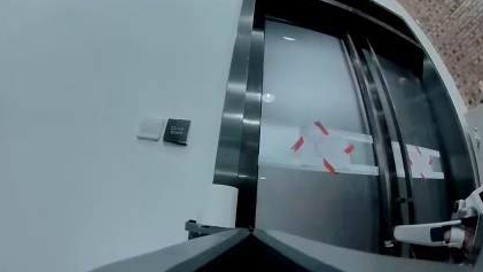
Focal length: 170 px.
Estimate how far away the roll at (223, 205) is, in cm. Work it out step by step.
Real size ~ 9.1 cm
Endpoints: (203, 203), (236, 207)
Size in pixels = sqrt((236 - 203)**2 + (207 - 203)**2) = 33 px
Distance = focal length * real size / size in pixels = 170 * 9.1 / 33 = 46.9 cm
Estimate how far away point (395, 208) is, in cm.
75.0
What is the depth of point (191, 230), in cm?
38.1
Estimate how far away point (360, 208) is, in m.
0.778
